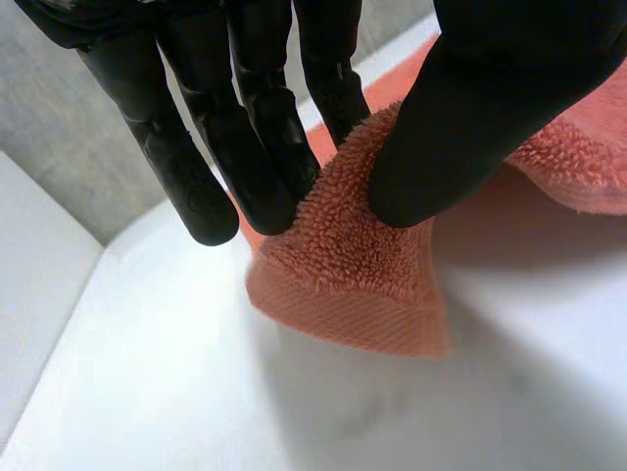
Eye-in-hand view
From the viewpoint of this shot, is the surface at (x=315, y=411) under 7.8 centimeters away?
(A) Yes
(B) No
=> (B)
The surface at (x=534, y=349) closer than 20 centimeters to the lens?
(A) No
(B) Yes
=> (B)
Could you estimate how far the surface at (x=434, y=427) is from the camera?
(A) 6.0 centimeters
(B) 12.2 centimeters
=> (B)
Camera distance of the surface at (x=298, y=92)?
(A) 15.7 centimeters
(B) 40.2 centimeters
(C) 64.4 centimeters
(D) 25.1 centimeters
=> (C)
distance the surface at (x=315, y=411) and the surface at (x=434, y=427)
(A) 9.6 centimeters
(B) 4.9 centimeters
(C) 2.5 centimeters
=> (B)
Report the depth value at the surface at (x=462, y=267).
(A) 31.3 centimeters
(B) 16.8 centimeters
=> (B)
Determine the distance from the surface at (x=464, y=336) to the surface at (x=298, y=92).
(A) 144.9 centimeters
(B) 58.1 centimeters
(C) 91.8 centimeters
=> (B)
How far away does the surface at (x=498, y=349) sit from the point where this was shot?
(A) 24.2 centimeters
(B) 44.9 centimeters
(C) 83.3 centimeters
(D) 13.0 centimeters
=> (D)
